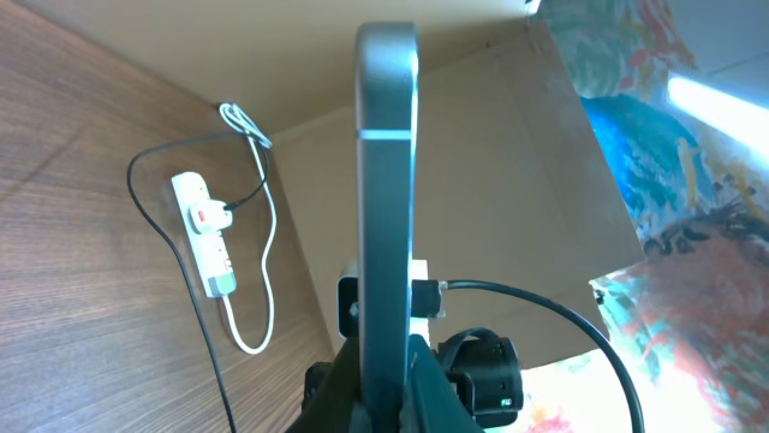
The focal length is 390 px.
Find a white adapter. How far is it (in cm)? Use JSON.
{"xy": [207, 218], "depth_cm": 58.7}
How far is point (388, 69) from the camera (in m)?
0.056
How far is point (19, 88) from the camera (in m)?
0.420
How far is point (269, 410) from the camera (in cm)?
65.8
